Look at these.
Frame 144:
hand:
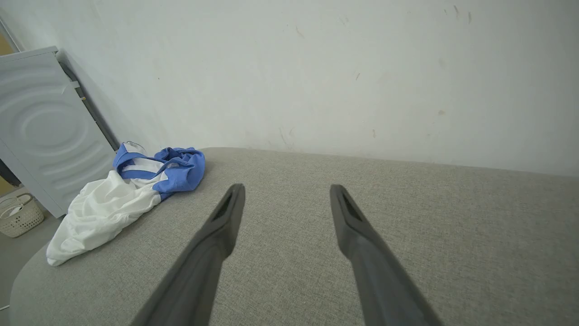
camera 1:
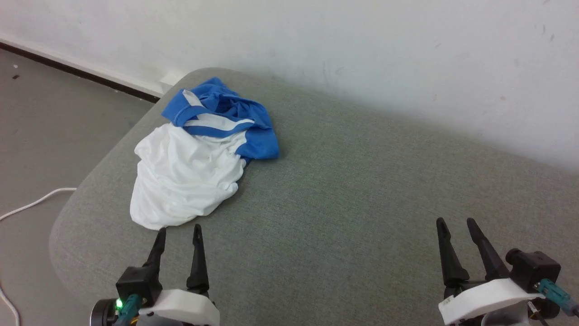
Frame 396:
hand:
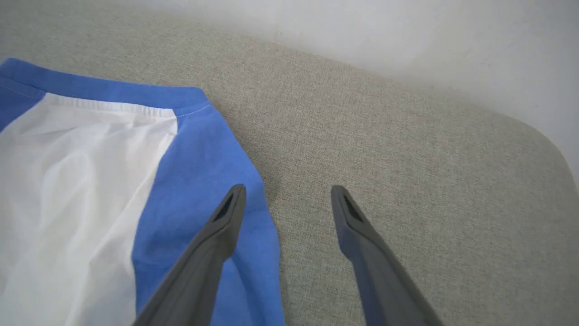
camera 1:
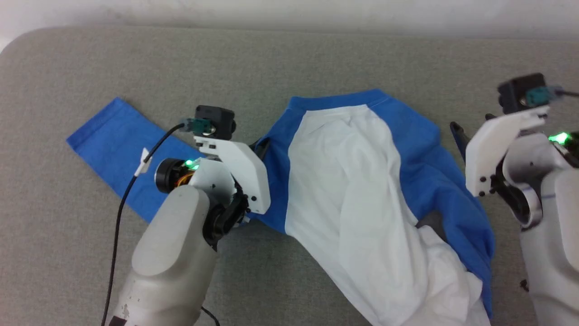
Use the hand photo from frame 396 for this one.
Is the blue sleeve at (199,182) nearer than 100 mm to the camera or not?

no

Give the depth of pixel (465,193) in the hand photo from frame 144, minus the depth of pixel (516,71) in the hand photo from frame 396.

-47 mm

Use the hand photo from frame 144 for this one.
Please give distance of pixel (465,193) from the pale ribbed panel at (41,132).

about 1949 mm

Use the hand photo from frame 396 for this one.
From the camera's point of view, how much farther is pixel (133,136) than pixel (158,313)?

about 122 mm

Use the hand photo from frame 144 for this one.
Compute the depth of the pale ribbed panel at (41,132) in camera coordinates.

about 1238 mm

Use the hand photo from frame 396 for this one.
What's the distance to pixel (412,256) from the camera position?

about 187 mm

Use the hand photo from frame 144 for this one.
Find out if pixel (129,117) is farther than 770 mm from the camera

yes

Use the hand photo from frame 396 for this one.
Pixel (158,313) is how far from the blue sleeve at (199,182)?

about 124 mm

